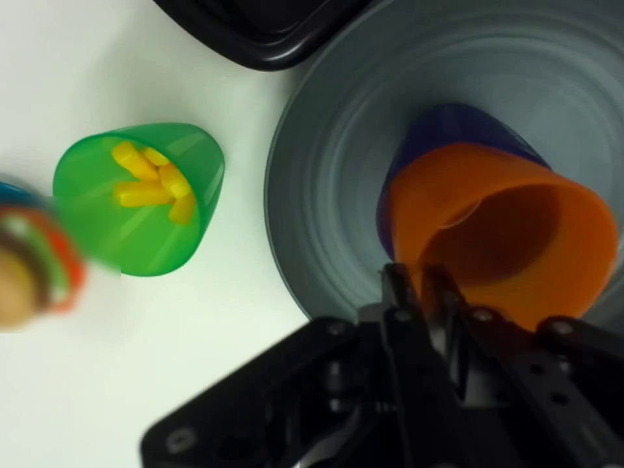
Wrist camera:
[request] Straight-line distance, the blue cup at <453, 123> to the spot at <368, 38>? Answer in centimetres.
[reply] 6.1 centimetres or so.
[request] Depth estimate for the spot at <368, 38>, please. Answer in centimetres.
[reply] Estimated at 24.1 centimetres.
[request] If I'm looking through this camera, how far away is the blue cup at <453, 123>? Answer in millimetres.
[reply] 242 millimetres.
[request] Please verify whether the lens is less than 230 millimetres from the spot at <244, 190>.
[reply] No.
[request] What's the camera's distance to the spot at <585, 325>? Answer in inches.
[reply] The depth is 4.7 inches.
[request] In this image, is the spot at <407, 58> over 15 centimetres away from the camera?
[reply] Yes.
